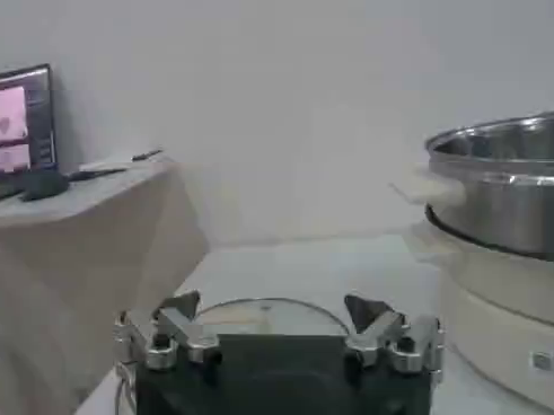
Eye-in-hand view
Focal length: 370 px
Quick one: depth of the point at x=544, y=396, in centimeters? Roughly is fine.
Seen from the camera, the point at x=544, y=396 lies at a depth of 32 cm.
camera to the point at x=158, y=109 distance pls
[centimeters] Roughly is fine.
The range from the camera to the point at x=158, y=109 is 79 cm.
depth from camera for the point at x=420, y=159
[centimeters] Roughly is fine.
The point at x=420, y=159 sits 72 cm from the camera.
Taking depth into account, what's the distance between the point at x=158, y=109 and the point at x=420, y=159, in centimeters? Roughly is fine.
The distance of the point at x=158, y=109 from the point at x=420, y=159 is about 54 cm.
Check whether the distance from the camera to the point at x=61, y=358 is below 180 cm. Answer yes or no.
Yes.
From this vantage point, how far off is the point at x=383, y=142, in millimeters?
Along the camera's viewing axis, the point at x=383, y=142 is 719 mm out.
